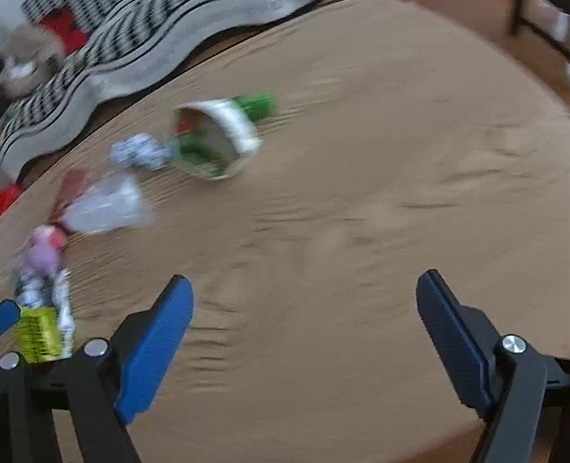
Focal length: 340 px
depth reading for the tipped cup near column 217, row 138 (cm)	28
depth reading for the table near column 359, row 215 (cm)	24
camera range to point column 458, row 265 (cm)	19
